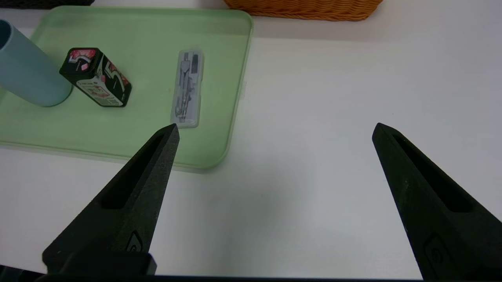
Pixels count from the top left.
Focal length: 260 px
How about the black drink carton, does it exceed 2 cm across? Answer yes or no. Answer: yes
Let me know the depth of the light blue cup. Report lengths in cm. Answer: The depth is 32 cm.
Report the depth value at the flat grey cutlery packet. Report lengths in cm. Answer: The camera is 35 cm from the flat grey cutlery packet.
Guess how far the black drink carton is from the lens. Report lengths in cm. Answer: It's about 30 cm away.
